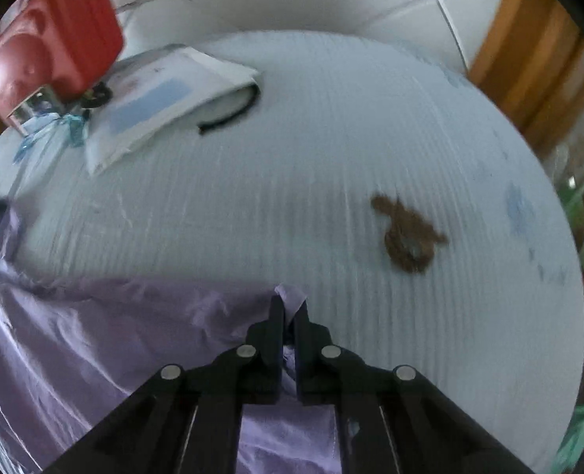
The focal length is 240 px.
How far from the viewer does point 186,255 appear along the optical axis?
0.144 metres

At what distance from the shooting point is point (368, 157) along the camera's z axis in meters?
0.183

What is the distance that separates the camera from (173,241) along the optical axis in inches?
5.79

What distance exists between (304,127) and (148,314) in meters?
0.187

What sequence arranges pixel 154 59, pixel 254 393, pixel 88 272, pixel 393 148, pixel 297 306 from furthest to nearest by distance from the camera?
pixel 154 59, pixel 393 148, pixel 88 272, pixel 297 306, pixel 254 393

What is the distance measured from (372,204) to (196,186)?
12.8 centimetres

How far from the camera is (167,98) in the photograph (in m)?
0.197

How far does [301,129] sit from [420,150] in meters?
0.113

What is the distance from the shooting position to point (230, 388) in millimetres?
59

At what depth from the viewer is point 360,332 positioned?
132 mm

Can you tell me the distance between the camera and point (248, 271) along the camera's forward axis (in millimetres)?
143

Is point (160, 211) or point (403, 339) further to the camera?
point (160, 211)

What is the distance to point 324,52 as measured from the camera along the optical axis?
26.1 cm

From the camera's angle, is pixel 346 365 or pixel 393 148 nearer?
pixel 346 365

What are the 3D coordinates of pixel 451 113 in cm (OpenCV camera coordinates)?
(20.7, -16.0, 23.0)

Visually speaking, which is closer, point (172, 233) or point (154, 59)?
point (172, 233)

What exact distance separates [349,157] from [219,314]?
149mm

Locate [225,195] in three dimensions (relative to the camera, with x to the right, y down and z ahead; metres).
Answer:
(-0.047, -0.029, 0.162)

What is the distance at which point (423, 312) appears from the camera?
137mm

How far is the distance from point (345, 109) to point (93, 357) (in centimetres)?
29.3

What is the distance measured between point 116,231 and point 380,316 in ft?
0.638

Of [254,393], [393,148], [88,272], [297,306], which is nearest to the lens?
[254,393]

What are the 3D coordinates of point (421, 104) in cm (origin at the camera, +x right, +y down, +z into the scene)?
(15.7, -15.8, 22.7)
